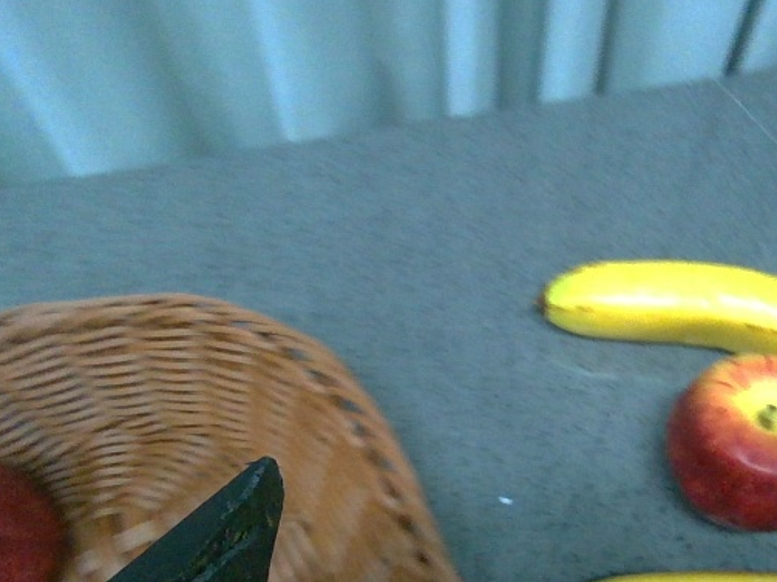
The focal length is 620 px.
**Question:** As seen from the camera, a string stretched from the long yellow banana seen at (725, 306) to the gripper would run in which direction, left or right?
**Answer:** left

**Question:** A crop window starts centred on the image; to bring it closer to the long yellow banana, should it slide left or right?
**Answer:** right

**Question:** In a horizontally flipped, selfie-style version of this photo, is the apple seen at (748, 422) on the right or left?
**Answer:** left

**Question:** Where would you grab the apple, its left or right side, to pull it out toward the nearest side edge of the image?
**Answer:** right

